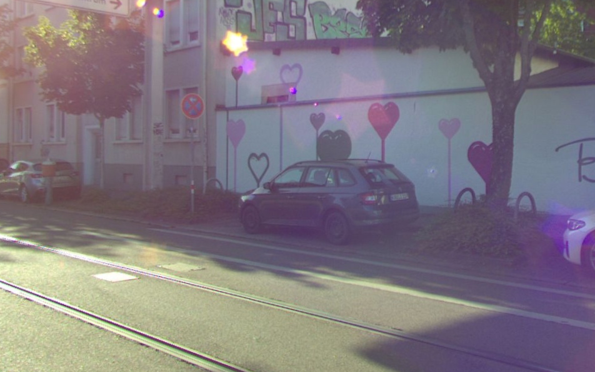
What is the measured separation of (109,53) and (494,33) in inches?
519

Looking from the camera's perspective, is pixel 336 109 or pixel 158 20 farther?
pixel 158 20

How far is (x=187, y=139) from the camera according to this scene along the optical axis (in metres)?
22.1

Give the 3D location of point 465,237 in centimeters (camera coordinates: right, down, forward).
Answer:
(261, 79, 948)

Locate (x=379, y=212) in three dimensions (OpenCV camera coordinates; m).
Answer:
(1.44, 0.45, 10.84)

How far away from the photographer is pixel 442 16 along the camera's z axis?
1055cm

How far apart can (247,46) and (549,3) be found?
11.6 m

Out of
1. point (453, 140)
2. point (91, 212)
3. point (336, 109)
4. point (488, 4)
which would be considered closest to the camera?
point (488, 4)

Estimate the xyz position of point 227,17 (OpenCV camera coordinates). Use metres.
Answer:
(-2.25, -5.37, 20.64)

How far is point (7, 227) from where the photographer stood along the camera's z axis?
48.4 ft

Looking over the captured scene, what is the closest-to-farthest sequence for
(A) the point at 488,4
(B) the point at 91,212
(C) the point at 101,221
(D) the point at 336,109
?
(A) the point at 488,4 → (D) the point at 336,109 → (C) the point at 101,221 → (B) the point at 91,212

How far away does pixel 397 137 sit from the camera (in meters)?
14.8

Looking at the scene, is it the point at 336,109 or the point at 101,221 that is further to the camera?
the point at 101,221

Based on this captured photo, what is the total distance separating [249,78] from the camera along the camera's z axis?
19.7m

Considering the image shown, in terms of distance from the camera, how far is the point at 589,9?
10372 mm

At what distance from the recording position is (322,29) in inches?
922

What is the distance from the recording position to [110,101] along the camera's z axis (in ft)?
66.8

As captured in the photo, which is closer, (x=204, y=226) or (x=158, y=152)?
(x=204, y=226)

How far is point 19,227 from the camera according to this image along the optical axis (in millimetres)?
14536

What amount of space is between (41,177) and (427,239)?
1558 centimetres

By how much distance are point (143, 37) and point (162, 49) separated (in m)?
0.74

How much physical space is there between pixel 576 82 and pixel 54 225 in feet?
40.3

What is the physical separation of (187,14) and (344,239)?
1355 centimetres
